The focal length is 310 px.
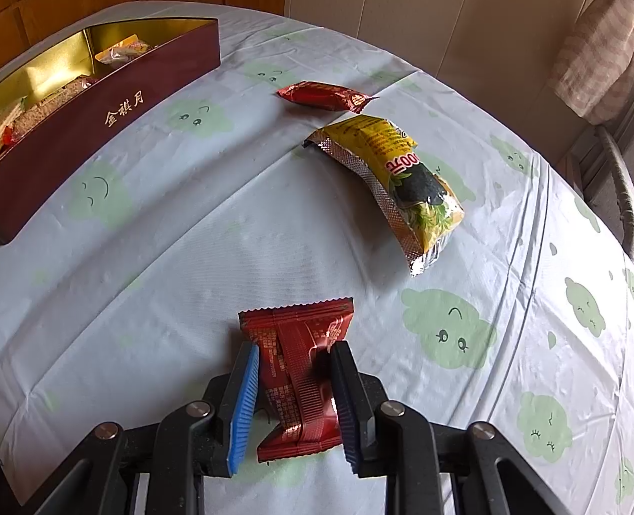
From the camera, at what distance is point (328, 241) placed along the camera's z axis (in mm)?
172

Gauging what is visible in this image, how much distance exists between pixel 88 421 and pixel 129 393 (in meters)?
0.03

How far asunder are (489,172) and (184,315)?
10.47 inches

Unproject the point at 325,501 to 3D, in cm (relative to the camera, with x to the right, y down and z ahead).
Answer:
(0.6, 10.8, 10.5)

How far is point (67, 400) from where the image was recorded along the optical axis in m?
0.10

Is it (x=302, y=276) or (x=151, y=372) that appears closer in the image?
(x=151, y=372)

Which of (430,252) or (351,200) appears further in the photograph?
(351,200)

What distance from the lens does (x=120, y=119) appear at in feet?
0.62

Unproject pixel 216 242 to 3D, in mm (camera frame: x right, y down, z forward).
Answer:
(-54, -8, 159)

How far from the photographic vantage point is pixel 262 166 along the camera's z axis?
19.3 cm

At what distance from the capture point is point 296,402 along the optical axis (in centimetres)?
11.0

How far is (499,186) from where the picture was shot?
0.23m

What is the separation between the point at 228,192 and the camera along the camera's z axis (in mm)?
178

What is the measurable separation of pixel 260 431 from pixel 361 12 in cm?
144.9

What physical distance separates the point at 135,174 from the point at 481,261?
0.793 feet

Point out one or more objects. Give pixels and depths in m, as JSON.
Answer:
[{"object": "yellow seaweed pack", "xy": [401, 180], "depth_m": 0.166}, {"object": "box", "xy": [100, 120], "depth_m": 0.170}, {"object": "dark red snack pack", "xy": [300, 330], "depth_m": 0.126}, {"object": "small red pack", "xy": [326, 96], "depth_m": 0.227}]

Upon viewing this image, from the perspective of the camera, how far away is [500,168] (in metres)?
0.25

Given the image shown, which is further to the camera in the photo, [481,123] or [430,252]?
[481,123]
